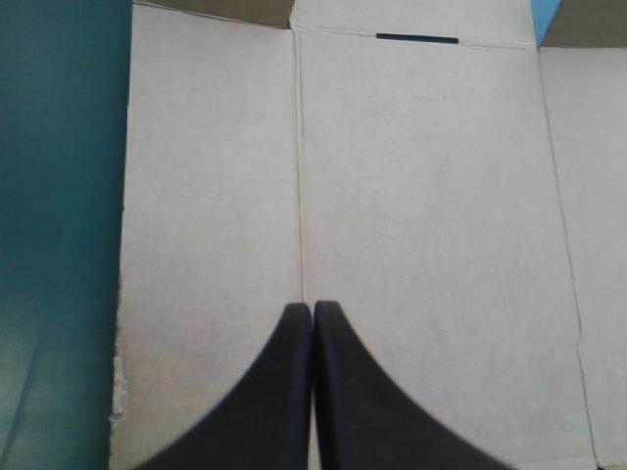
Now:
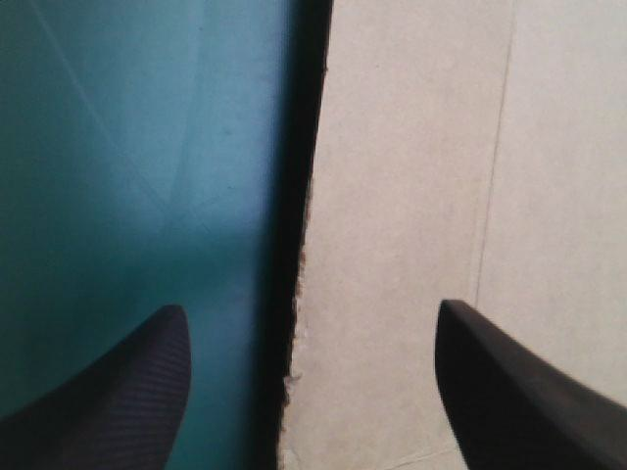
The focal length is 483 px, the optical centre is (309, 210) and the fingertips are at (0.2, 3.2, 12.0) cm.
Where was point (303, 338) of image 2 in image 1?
[123, 385]
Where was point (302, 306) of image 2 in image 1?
[119, 362]
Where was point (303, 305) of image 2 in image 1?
[120, 362]
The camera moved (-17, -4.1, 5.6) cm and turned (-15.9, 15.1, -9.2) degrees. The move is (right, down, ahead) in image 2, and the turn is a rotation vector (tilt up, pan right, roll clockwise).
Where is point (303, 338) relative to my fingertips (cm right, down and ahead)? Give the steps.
In image 1: (123, 385)
Lens distortion: small
With the camera's turn undone = (123, 385) rotated by (15.9, -15.1, 9.2) degrees = (-47, 214)
Disparity in x = -47 - 303 = -350 px
Pixels from centre = -47 - 309 = -356 px
Depth = (focal length * move right - pixels from centre * move ahead) / disparity = (483 * (-17) - (-356) * 5.6) / (-350) = (-8211 - (-1993.6)) / (-350) = -6217.4 / (-350) = 17.8 cm
Right of the camera = (x - centre x) * depth / focal length = (303 - 309) * 17.8 / 483 = -0.2 cm
Down from the camera = (y - centre y) * depth / focal length = (338 - 210) * 17.8 / 483 = 4.7 cm
Offset = (right, down, depth) - fingertips = (-0.2, 4.7, 17.8) - (0.2, 3.2, 12.0) = (-0.4, 1.5, 5.8) cm
Is that point where the fingertips would close? no
